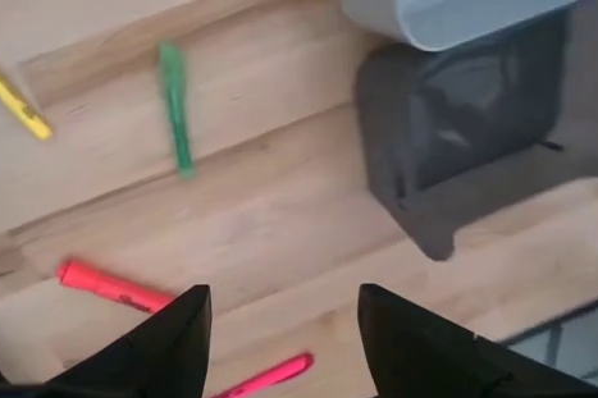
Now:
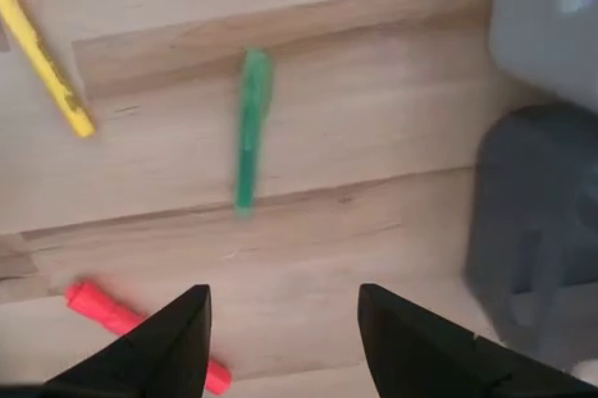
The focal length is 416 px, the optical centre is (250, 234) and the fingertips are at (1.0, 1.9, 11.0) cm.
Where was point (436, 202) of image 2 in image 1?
[333, 134]
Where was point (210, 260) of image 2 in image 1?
[168, 219]
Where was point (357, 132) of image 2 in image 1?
[260, 91]
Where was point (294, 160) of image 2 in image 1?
[217, 123]
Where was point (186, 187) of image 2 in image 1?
[136, 163]
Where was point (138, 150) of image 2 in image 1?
[91, 140]
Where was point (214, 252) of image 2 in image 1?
[170, 212]
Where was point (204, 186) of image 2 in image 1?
[150, 159]
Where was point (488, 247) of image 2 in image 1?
[377, 161]
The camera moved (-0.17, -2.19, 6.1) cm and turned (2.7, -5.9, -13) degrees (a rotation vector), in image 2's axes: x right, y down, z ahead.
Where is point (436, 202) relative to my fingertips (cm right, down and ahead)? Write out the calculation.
Match in image 1: (333, 134)
Lens distortion: small
Without the rotation = (333, 134) rotated by (-2.7, 5.9, 13) degrees = (396, 178)
Shift in x = 396 - 436 = -40 px
Pixels from centre = 396 - 250 = 146 px
Depth = (focal length * move right - pixels from centre * move ahead) / shift = (416 * (-0.17) - 146 * 6.1) / (-40) = (-70.72 - 890.6) / (-40) = -961.32 / (-40) = 24.0 cm
Right of the camera = (x - centre x) * depth / focal length = (436 - 250) * 24.0 / 416 = 10.7 cm
Down from the camera = (y - centre y) * depth / focal length = (202 - 234) * 24.0 / 416 = -1.8 cm
Offset = (right, down, depth) - fingertips = (10.7, -1.8, 24.0) - (1.0, 1.9, 11.0) = (9.7, -3.7, 13.0) cm
Would the fingertips close on that exact spot? no
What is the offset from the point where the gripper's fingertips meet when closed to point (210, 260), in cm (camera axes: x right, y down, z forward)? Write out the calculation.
Match in image 1: (168, 219)
Lens distortion: small
Without the rotation = (168, 219) rotated by (-2.7, 5.9, 13) degrees = (215, 226)
Shift in y = 226 - 260 = -34 px
Pixels from centre = 226 - 234 = -8 px
Depth = (focal length * move down - pixels from centre * move ahead) / shift = (416 * (-2.19) - (-8) * 6.1) / (-34) = (-911.04 - (-48.8)) / (-34) = -862.24 / (-34) = 25.4 cm
Right of the camera = (x - centre x) * depth / focal length = (210 - 250) * 25.4 / 416 = -2.4 cm
Down from the camera = (y - centre y) * depth / focal length = (260 - 234) * 25.4 / 416 = 1.6 cm
Offset = (right, down, depth) - fingertips = (-2.4, 1.6, 25.4) - (1.0, 1.9, 11.0) = (-3.4, -0.3, 14.4) cm
Would the fingertips close on that exact spot? no
